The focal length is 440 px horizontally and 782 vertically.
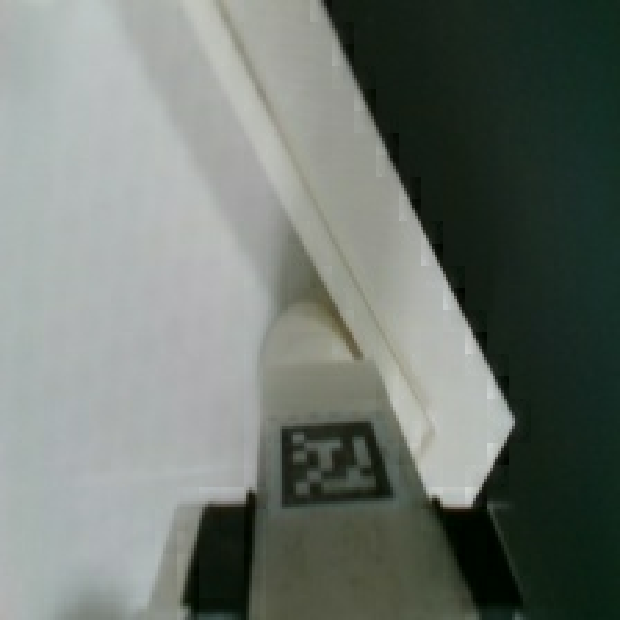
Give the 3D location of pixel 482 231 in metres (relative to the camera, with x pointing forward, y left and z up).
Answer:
(0.162, -0.062, 0.015)

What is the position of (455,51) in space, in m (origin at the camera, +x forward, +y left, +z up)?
(0.152, -0.049, 0.050)

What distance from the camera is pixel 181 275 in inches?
5.61

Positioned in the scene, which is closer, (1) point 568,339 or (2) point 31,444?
(2) point 31,444

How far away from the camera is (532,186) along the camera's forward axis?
6.44 inches

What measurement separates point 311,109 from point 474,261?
79 millimetres

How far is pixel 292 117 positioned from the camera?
0.116m

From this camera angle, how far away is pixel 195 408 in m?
0.148

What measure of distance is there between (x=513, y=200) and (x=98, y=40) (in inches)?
5.66

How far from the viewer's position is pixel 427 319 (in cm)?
13.0

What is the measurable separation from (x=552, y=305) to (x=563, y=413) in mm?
27

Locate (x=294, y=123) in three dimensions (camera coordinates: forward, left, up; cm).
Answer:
(11.7, 0.5, 2.7)

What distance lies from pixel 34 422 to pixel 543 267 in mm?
183

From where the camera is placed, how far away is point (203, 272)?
14.3 centimetres

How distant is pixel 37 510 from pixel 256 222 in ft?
0.295

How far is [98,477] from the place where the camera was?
0.146m

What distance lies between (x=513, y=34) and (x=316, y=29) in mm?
82

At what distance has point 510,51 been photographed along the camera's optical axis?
0.156 meters

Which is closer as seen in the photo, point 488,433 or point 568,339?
point 488,433

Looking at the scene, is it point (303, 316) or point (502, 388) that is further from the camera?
point (502, 388)

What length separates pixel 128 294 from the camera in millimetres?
141
